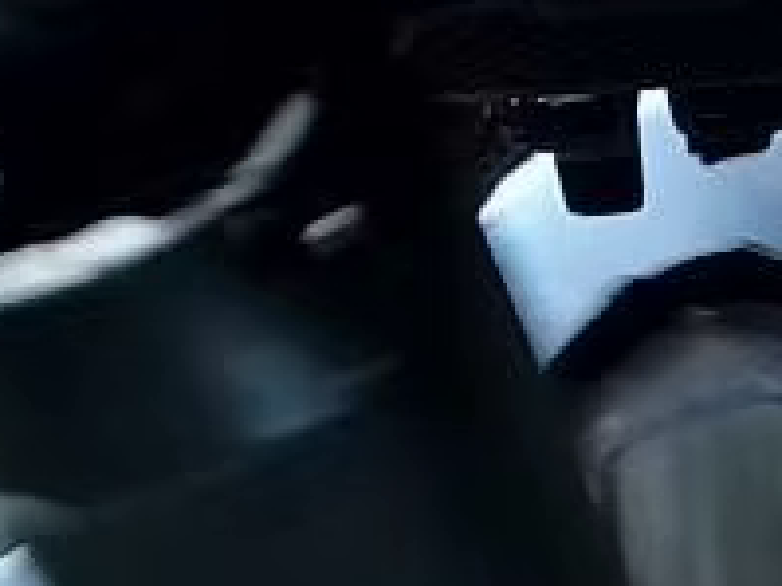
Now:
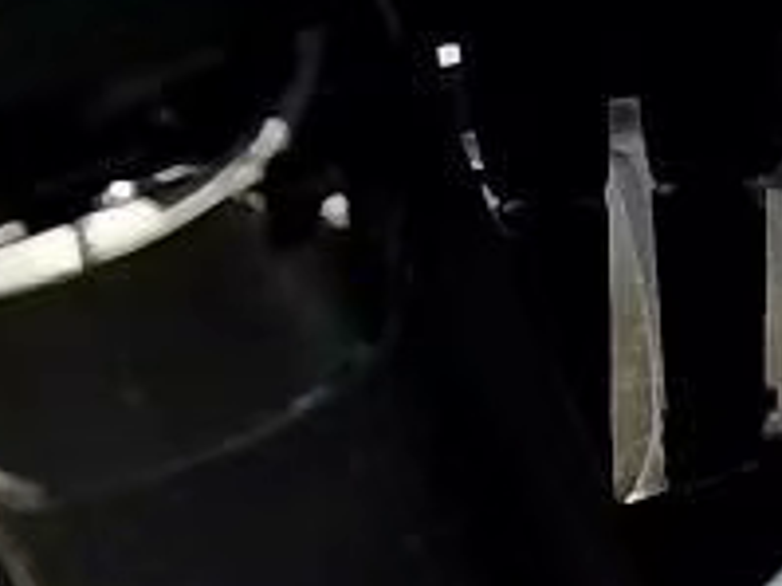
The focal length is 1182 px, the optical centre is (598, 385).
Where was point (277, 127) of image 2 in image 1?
on the gripper
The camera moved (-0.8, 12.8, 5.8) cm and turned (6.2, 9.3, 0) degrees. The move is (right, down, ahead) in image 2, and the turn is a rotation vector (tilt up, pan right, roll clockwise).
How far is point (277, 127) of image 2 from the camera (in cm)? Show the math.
In image 1: it moves with the camera, so can't triangulate
Estimated depth ≈ 5.8 cm
